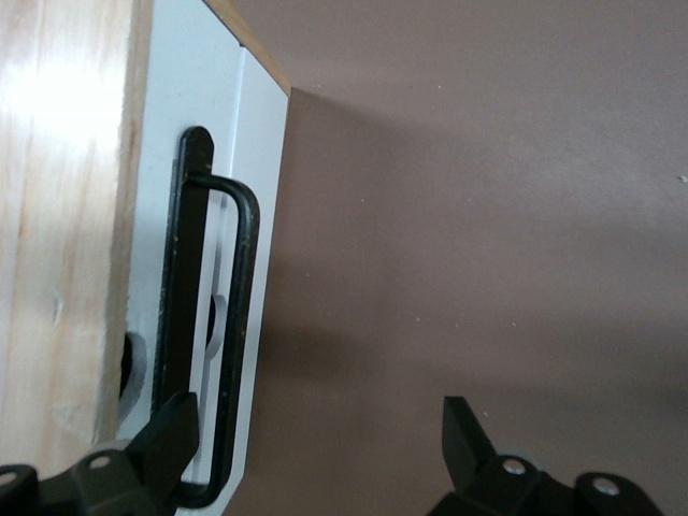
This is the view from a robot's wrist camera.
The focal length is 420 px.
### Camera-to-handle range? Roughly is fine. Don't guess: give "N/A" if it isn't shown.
20 cm.

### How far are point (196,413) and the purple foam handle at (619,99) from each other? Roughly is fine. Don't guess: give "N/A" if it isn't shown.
N/A

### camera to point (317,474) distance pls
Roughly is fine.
37 cm.

